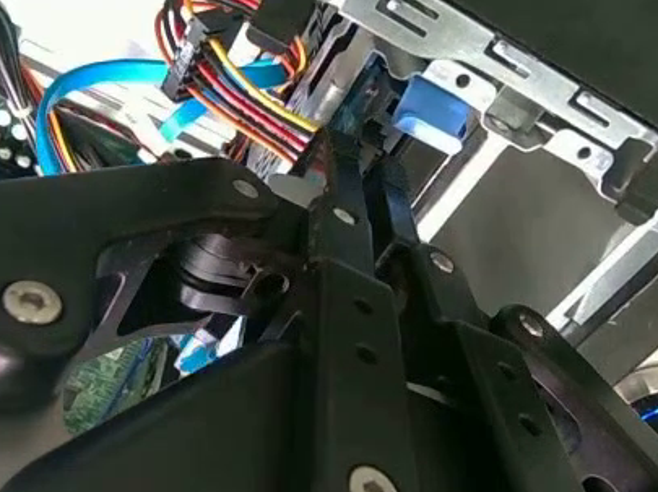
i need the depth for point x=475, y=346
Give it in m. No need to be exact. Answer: The depth is 0.10 m.
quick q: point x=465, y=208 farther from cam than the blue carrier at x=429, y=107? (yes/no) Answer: Yes.
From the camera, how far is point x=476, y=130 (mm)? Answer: 159 mm or so.
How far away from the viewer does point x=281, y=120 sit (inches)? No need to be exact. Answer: Looks like 6 in.
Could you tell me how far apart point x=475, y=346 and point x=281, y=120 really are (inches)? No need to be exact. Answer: Looks like 3 in.
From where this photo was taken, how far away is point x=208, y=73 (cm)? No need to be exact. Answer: Around 15 cm.
